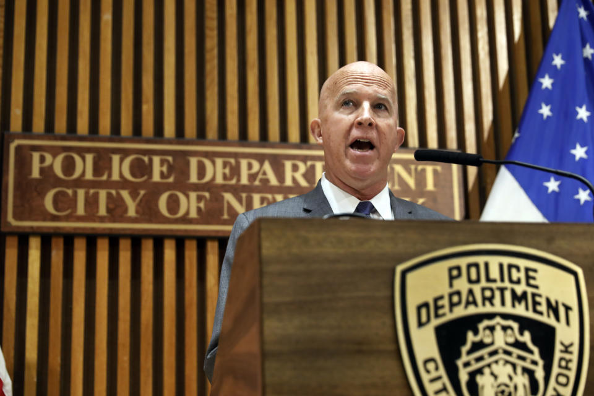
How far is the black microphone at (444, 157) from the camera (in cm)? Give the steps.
Edges: (414, 154), (482, 160)
Actual size across the view ≈ 10.8 cm
Size in the image = √((482 - 414)² + (160 - 154)²) = 68 px
Focal length ≈ 1650 px
Distance from the camera = focal length × actual size / size in the image = 1650 × 10.8 / 68 = 262.1 cm
